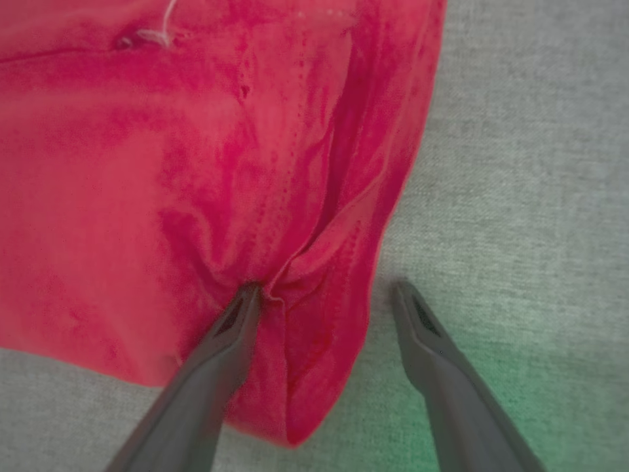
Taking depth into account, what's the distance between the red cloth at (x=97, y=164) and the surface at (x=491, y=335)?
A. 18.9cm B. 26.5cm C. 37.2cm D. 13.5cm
D

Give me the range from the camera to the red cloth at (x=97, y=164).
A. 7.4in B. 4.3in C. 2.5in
B

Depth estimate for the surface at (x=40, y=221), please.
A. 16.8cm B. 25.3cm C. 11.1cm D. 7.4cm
C

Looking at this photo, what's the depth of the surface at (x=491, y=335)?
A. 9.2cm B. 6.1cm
A

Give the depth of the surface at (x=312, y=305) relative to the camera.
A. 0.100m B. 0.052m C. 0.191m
A

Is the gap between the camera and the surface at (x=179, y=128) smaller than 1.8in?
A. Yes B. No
B

